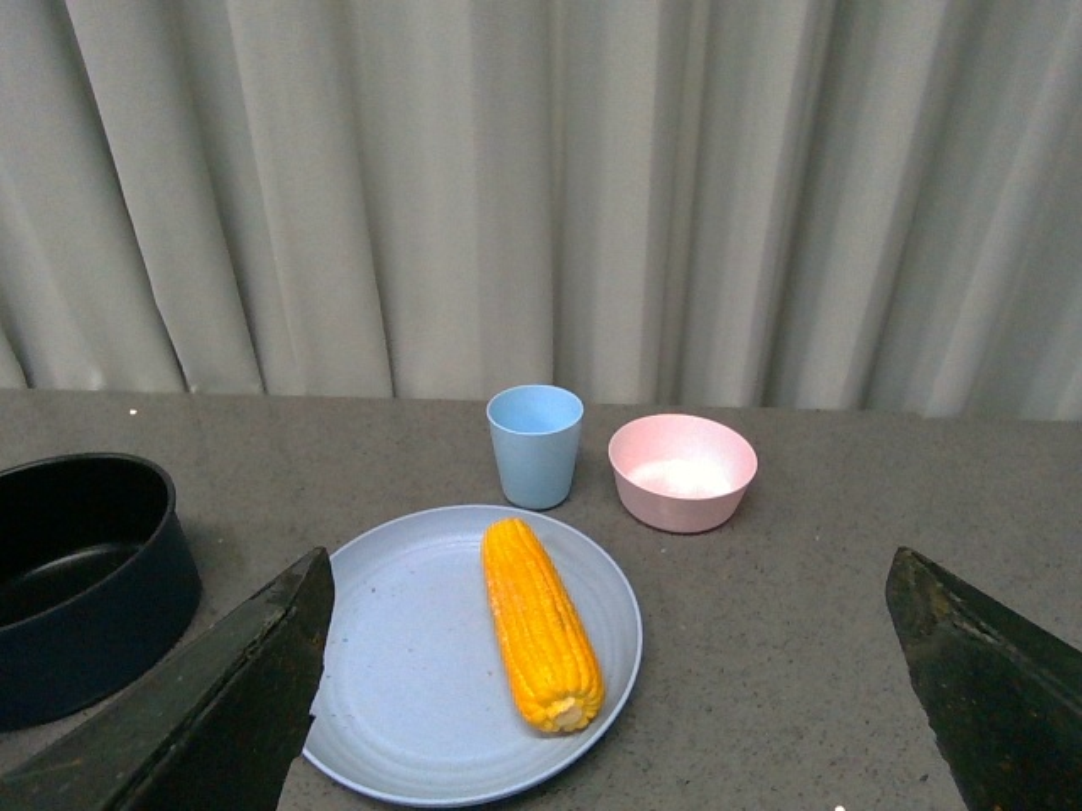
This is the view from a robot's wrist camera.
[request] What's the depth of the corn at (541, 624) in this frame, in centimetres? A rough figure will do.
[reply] Roughly 39 centimetres.
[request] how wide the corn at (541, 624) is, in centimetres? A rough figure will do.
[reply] Somewhere near 5 centimetres.
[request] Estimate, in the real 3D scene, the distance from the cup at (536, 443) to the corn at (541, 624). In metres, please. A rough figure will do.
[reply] 0.16 metres
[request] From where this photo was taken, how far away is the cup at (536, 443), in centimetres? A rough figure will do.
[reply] About 51 centimetres from the camera.
